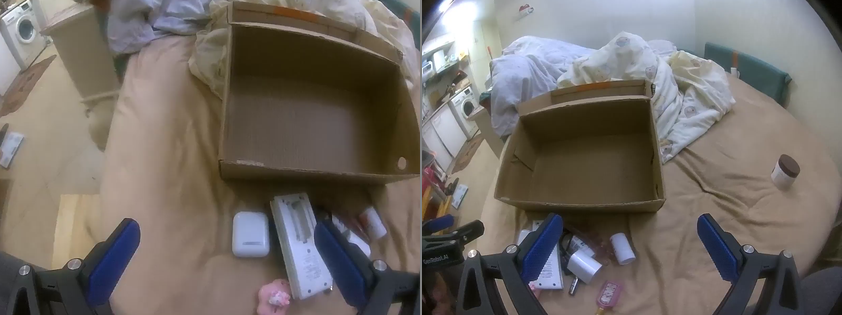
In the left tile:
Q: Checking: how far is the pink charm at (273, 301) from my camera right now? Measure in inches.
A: Around 7.1 in.
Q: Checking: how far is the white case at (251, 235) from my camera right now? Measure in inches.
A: Around 8.7 in.
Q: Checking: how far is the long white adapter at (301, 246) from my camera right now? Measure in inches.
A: Around 7.8 in.
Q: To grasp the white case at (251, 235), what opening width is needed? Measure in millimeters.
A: Somewhere near 41 mm.
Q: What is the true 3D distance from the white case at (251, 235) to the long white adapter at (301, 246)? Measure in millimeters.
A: About 57 mm.
